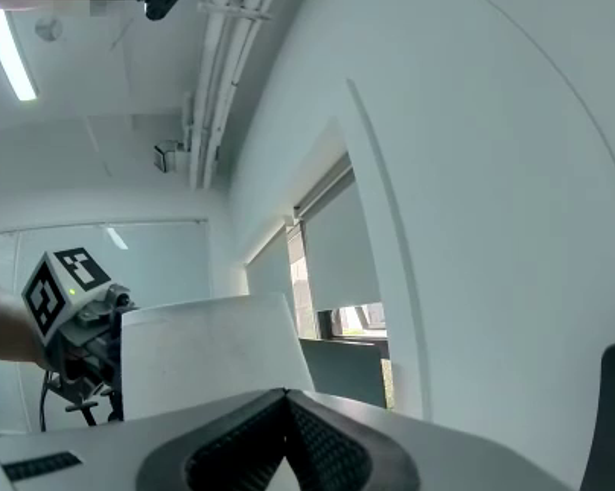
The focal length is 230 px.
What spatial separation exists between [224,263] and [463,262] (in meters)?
2.61

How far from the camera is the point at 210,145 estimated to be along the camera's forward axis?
218.5 centimetres

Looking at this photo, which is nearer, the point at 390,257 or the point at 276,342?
the point at 276,342

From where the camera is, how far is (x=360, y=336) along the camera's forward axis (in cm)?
119.2

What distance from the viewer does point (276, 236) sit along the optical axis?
1.86 meters

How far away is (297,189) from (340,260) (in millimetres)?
483

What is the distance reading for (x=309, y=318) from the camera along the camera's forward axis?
1.46m

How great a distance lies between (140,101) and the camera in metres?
2.13

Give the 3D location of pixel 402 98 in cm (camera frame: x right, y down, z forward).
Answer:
(27.2, -42.9, 59.8)

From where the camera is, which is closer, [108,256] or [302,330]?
[302,330]

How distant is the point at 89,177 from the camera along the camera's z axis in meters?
2.23

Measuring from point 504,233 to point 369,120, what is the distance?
20.90 inches

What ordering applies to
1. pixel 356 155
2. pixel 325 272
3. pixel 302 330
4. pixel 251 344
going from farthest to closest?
pixel 302 330 > pixel 325 272 > pixel 356 155 > pixel 251 344

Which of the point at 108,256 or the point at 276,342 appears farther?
the point at 108,256

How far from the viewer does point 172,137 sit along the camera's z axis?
8.684ft

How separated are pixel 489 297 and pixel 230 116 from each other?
106.22 inches

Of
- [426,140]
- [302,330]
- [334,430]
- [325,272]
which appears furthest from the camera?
[302,330]

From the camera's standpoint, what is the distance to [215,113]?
1827mm

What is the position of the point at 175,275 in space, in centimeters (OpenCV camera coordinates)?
(-154.6, 32.5, 244.1)

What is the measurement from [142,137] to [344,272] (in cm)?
308.5

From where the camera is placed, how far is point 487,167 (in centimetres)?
41.7

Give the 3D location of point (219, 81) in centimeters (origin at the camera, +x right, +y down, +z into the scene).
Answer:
(-65.7, -131.1, 158.0)

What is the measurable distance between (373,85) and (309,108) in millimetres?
450
